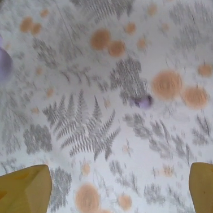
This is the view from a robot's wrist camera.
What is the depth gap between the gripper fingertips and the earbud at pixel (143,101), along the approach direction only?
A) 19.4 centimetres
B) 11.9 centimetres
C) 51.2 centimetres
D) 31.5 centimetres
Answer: A) 19.4 centimetres
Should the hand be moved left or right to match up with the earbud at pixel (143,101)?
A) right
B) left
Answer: A) right
